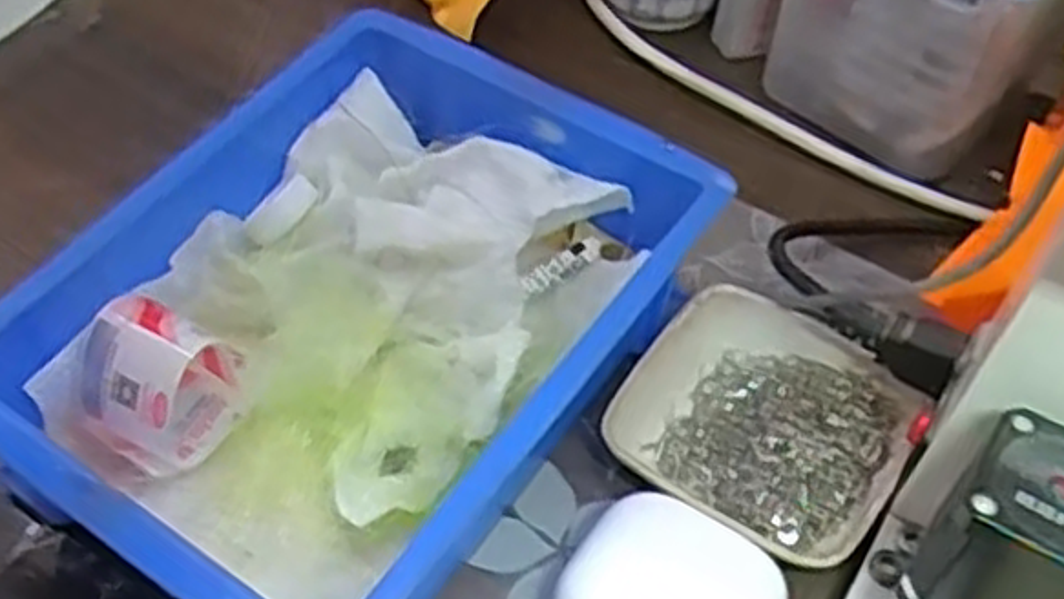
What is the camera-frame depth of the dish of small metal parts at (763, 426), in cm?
43.4
